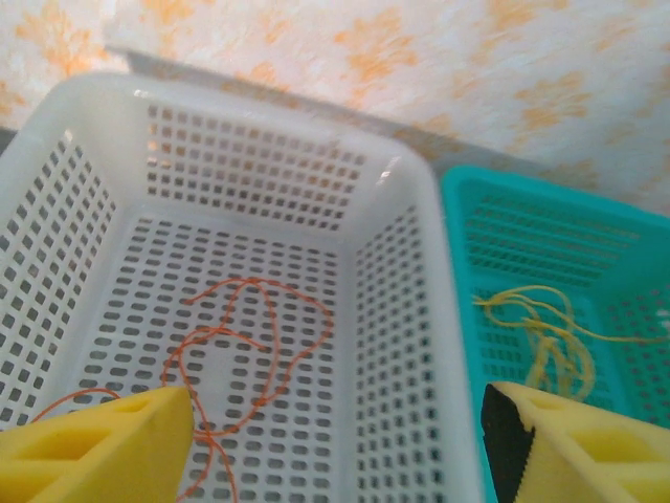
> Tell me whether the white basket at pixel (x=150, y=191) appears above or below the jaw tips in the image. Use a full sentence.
The white basket at pixel (x=150, y=191) appears above the jaw tips in the image.
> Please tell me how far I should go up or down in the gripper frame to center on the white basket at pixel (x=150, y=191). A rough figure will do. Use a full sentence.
For the arm to point straight at the white basket at pixel (x=150, y=191), its up/down shift in the tool frame is 3 centimetres down.
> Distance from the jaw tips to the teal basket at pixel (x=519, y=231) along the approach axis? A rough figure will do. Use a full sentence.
The forward offset of the teal basket at pixel (x=519, y=231) from the gripper's fingertips along the approach axis is 27 centimetres.
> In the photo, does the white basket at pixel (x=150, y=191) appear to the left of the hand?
Yes
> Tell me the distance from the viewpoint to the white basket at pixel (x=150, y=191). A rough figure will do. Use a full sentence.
Relative to the camera, the white basket at pixel (x=150, y=191) sits at a depth of 34 centimetres.
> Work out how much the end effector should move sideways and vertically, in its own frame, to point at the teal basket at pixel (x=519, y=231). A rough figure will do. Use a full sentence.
The alignment correction needed for the teal basket at pixel (x=519, y=231) in the tool frame is 17 centimetres to the right and 7 centimetres down.
